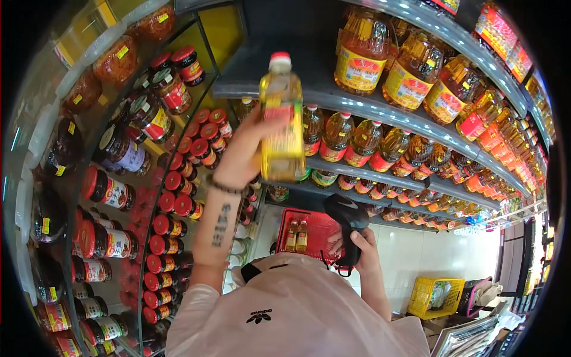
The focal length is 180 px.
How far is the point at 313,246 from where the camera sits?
4.287 ft

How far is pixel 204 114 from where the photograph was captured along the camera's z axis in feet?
1.979

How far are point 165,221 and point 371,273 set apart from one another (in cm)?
59.5

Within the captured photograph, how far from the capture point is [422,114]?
15.93 inches

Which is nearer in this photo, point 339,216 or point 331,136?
point 339,216

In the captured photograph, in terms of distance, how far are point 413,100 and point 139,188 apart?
0.900m

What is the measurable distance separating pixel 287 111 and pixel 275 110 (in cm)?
1.7

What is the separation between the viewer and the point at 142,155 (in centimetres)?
30.6

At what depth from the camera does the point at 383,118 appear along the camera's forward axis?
1.590 feet

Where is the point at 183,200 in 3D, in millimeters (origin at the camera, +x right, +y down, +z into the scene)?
(-303, 45, 497)

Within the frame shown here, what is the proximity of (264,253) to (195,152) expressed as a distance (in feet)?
4.479

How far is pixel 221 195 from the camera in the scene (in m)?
0.281

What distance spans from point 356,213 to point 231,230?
0.823 feet

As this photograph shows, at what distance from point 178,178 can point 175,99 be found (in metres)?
0.279

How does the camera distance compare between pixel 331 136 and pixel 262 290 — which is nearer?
pixel 262 290

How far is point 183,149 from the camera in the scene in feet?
1.846

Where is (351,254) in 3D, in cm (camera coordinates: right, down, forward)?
(14.9, 15.0, 35.9)

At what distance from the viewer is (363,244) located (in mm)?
329

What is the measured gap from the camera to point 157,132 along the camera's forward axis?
32.9 cm

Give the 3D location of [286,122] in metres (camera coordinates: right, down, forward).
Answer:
(0.004, -0.086, 0.239)
